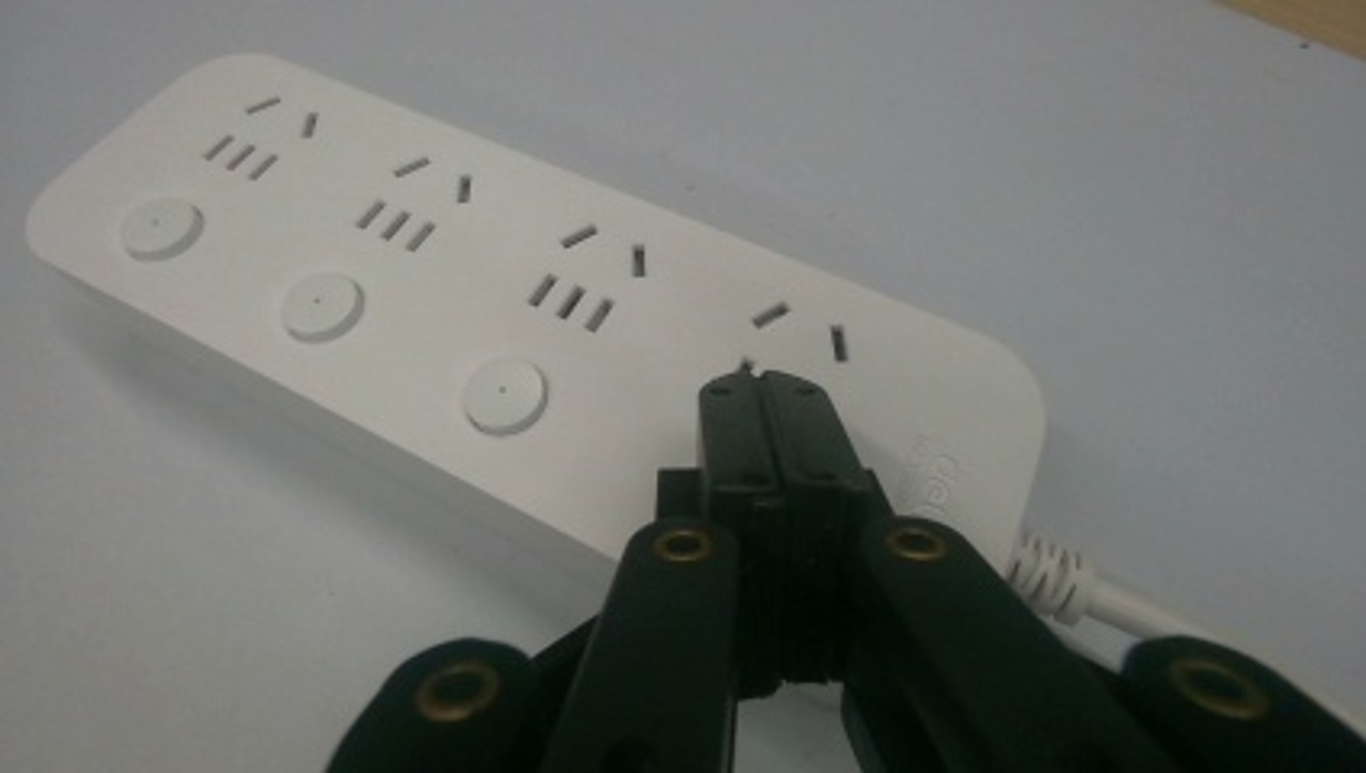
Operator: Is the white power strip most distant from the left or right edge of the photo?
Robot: right
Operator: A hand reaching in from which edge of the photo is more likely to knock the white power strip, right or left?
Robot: left
